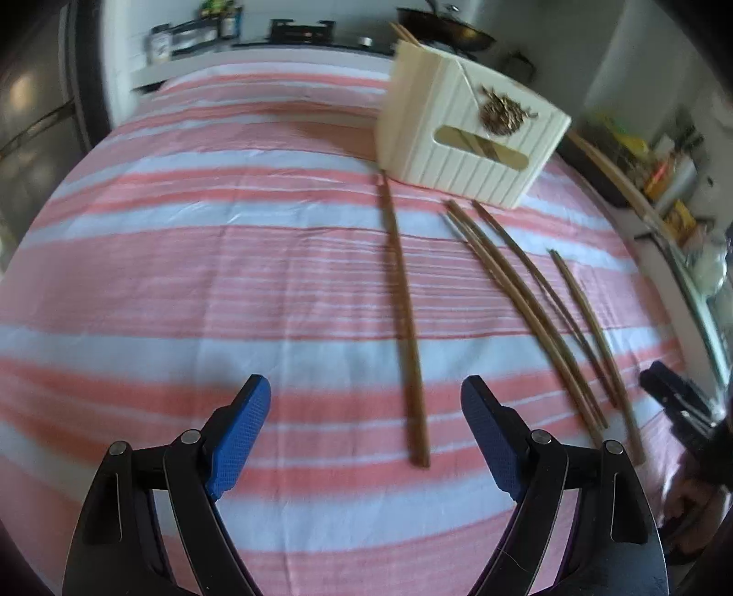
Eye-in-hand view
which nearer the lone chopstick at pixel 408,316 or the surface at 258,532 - the surface at 258,532
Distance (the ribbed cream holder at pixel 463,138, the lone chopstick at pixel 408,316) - 0.161m
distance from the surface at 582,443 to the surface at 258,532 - 0.205m
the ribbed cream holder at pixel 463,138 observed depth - 0.198m
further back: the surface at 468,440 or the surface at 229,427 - the surface at 468,440
